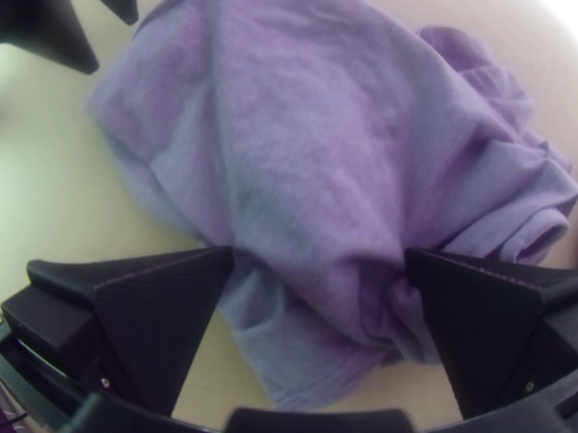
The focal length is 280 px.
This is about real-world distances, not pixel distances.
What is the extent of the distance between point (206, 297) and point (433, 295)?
0.250ft

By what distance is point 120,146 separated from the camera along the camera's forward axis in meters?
0.134

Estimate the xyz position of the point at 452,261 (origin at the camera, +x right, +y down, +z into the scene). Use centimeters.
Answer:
(4.6, 1.4, 6.9)

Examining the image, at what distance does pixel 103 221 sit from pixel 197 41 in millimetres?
136

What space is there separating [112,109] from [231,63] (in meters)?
0.077

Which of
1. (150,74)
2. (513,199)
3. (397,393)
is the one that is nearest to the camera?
(513,199)

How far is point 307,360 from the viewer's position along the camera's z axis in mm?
99

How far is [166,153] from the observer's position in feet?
0.391

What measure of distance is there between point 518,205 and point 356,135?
72mm

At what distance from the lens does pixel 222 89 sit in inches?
4.02

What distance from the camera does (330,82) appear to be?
98mm

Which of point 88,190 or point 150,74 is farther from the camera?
point 88,190

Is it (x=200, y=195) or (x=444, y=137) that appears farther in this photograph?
(x=200, y=195)

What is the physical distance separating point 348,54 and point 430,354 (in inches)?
5.23

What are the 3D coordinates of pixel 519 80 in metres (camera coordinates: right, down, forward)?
(0.176, -0.100, 0.136)

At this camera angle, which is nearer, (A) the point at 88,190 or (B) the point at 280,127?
(B) the point at 280,127

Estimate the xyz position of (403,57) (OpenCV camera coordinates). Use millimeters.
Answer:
(47, -66, 94)

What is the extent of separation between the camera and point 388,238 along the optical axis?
9.0cm

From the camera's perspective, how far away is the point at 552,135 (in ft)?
0.438

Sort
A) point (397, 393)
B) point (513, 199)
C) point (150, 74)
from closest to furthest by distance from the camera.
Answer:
point (513, 199) → point (150, 74) → point (397, 393)

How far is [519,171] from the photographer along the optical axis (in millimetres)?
82

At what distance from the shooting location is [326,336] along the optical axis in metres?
0.098

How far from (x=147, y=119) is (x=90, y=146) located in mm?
94
